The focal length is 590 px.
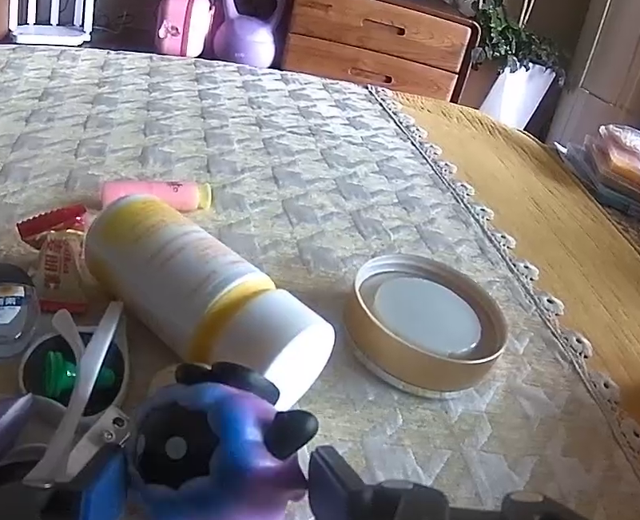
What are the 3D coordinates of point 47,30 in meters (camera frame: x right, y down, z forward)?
(-0.786, -0.713, 1.565)

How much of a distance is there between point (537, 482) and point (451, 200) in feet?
0.820

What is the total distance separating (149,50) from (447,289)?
154.2 centimetres

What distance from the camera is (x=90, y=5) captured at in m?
1.599

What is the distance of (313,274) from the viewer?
0.308m

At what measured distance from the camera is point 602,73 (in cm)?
163.2

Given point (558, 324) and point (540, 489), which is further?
point (558, 324)

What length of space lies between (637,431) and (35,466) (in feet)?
0.916

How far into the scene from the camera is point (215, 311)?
204mm

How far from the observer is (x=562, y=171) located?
575 millimetres

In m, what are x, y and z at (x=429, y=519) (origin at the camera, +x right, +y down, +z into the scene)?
(0.017, 0.037, 0.081)

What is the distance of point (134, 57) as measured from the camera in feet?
1.771

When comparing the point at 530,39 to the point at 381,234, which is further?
the point at 530,39

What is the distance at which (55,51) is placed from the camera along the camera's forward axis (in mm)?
492

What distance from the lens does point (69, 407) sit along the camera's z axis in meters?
0.172

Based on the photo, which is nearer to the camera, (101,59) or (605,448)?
(605,448)

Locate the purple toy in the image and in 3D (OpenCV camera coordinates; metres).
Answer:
(219, 462), at (-0.022, 0.045, 0.126)

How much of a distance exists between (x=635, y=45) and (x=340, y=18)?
34.89 inches
